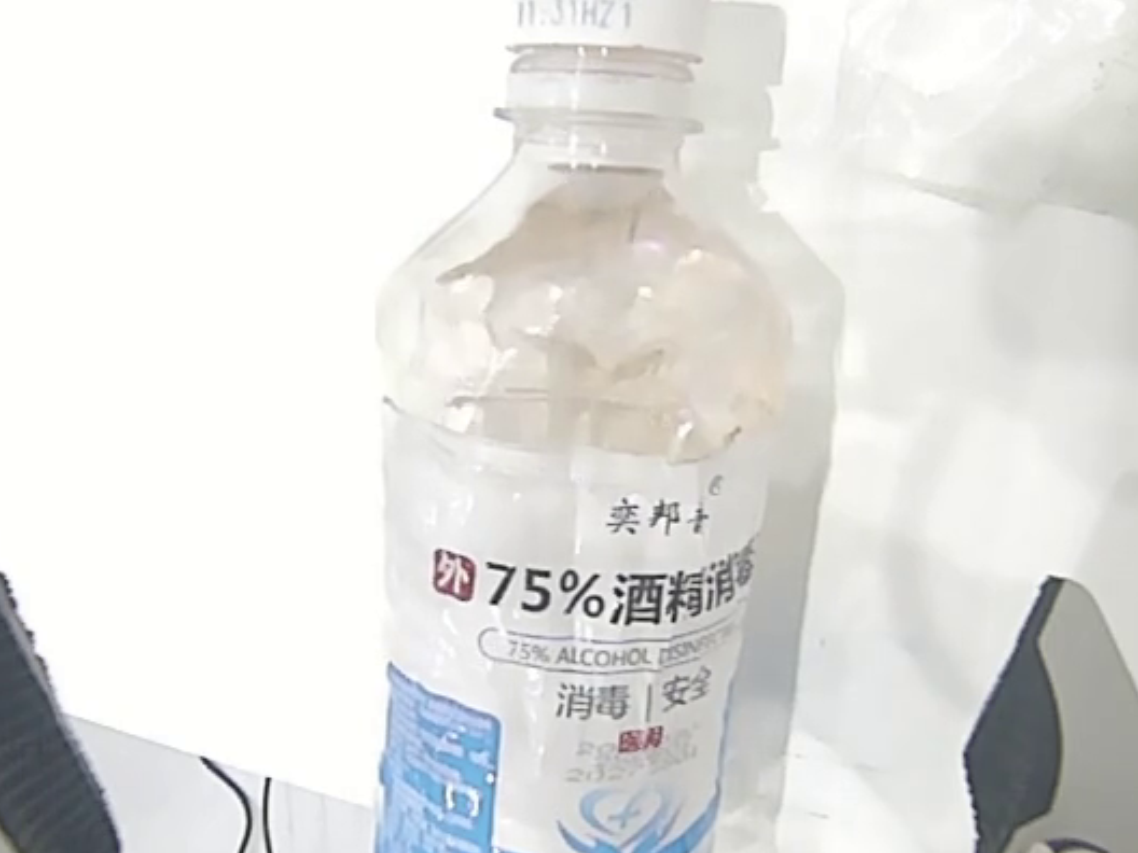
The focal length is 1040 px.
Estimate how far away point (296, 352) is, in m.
0.232
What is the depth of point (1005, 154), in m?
0.160
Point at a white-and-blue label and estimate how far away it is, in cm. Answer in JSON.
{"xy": [572, 602], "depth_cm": 15.2}
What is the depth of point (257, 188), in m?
0.222
